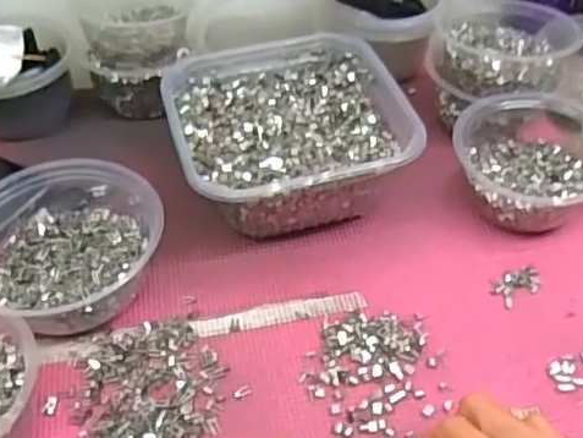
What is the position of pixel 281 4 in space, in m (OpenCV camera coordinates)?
(-0.009, -0.197, 0.631)

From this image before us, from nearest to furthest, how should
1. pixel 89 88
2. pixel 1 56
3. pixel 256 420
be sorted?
pixel 256 420, pixel 1 56, pixel 89 88

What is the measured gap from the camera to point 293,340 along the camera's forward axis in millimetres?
459

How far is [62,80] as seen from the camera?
24.10 inches

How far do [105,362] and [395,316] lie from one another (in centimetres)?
19.4

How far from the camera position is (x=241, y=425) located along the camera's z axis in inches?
16.48

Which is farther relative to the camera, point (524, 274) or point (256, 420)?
point (524, 274)

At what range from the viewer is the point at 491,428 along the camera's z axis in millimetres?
352

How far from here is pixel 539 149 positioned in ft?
1.796

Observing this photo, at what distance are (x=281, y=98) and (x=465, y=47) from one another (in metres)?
0.153

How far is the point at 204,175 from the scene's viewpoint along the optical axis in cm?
48.2

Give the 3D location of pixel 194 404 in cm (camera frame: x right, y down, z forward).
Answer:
(-6.0, 11.5, 42.6)

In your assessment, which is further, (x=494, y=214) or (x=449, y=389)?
(x=494, y=214)

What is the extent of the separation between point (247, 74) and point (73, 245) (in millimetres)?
199

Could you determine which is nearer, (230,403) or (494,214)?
(230,403)

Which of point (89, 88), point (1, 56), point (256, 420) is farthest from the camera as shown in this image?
point (89, 88)

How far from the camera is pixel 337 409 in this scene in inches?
16.62

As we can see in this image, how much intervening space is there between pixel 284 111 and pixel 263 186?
0.368 feet

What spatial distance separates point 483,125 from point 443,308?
0.176 m

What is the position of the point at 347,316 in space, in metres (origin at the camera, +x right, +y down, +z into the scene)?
(0.038, 0.066, 0.468)

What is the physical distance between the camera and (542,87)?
54.1 centimetres

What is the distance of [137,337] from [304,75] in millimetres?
258

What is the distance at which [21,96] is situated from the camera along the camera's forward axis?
575 mm
